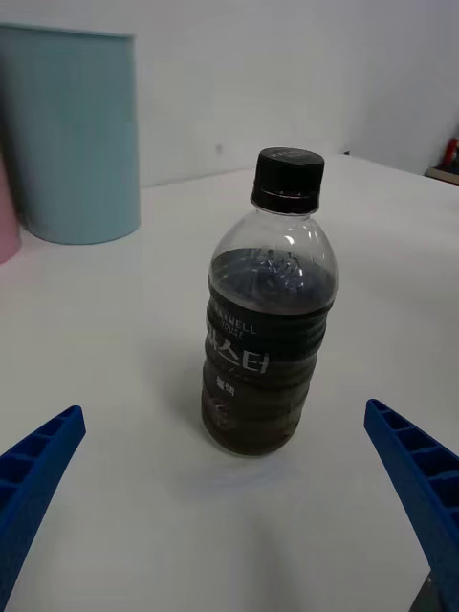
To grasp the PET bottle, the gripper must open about 63 mm.
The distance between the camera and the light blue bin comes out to 392 mm.
